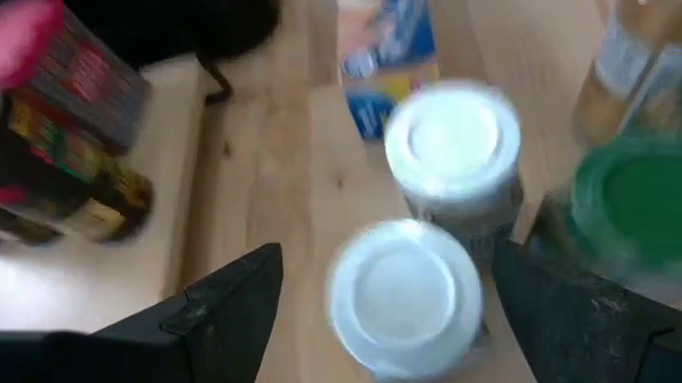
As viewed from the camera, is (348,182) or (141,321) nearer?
(141,321)

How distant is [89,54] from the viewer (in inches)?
9.42

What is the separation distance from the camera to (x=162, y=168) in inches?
9.95

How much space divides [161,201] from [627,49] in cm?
25.5

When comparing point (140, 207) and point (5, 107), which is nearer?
point (5, 107)

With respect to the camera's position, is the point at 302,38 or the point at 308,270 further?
the point at 302,38

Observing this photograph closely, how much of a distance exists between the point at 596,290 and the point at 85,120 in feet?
0.887

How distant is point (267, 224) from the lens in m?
0.263

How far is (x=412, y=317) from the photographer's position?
0.359 feet

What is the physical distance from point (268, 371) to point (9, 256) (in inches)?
7.65

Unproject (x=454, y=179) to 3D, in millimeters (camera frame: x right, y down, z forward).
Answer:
(37, -4, 124)

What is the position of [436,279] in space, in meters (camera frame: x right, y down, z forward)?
(0.028, 0.026, 0.111)

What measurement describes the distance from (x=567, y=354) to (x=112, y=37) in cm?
36.4

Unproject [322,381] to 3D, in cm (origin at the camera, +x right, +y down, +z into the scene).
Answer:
(-1.0, 10.5, 20.9)

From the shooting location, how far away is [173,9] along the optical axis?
295 mm

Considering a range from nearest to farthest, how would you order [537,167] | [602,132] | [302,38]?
[602,132], [537,167], [302,38]

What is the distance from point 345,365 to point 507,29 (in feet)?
0.836

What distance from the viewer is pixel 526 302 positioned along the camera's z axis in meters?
0.088

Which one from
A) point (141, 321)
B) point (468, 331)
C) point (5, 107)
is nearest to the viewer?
point (141, 321)

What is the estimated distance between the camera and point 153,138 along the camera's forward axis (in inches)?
10.50

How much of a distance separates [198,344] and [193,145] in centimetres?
22.7

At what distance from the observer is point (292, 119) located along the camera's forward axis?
29.7cm

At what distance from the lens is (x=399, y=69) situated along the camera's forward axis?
0.212 m
